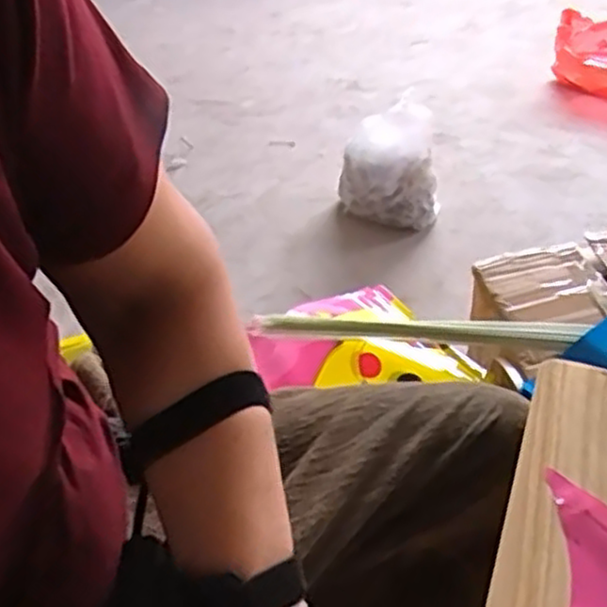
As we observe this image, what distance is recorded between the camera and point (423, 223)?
5.630 feet

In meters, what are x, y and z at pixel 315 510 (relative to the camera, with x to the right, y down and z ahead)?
(0.010, 0.147, 0.547)

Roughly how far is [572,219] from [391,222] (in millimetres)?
456

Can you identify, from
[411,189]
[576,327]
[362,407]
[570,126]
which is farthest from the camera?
[570,126]

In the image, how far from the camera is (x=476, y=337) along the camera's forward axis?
951 millimetres

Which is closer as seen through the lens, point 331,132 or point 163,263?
point 163,263

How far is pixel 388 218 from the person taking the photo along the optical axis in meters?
1.74

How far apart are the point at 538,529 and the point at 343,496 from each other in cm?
14.3

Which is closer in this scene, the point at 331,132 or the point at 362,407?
the point at 362,407

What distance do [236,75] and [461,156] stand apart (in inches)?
32.30

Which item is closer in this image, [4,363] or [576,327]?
[4,363]

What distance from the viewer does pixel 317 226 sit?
5.883ft

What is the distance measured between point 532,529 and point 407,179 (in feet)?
4.15

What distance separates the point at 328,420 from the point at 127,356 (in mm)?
228

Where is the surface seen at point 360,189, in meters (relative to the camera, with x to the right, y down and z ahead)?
(0.135, -0.269, 1.728)

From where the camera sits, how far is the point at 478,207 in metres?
1.84

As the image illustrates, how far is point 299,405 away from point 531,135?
1.68m

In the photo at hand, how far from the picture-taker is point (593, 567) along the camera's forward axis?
20.16 inches

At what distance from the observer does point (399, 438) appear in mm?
598

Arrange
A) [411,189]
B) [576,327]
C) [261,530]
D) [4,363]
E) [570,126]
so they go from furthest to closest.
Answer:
[570,126]
[411,189]
[576,327]
[261,530]
[4,363]

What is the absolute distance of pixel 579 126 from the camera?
7.184 ft

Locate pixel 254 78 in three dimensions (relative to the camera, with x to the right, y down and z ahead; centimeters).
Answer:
(-15.7, -72.1, 235.0)

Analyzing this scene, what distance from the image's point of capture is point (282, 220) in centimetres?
181.7
